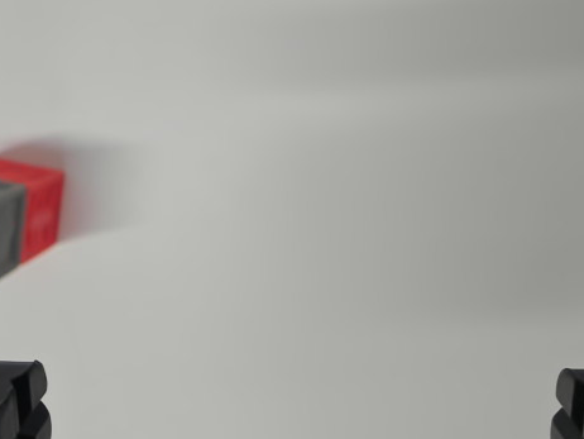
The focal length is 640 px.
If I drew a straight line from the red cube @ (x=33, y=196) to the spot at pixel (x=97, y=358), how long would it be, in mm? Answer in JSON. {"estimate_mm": 138}
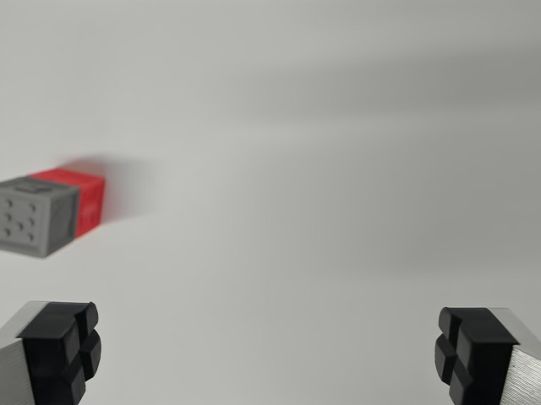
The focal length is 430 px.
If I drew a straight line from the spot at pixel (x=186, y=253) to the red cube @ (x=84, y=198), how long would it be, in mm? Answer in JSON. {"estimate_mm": 117}
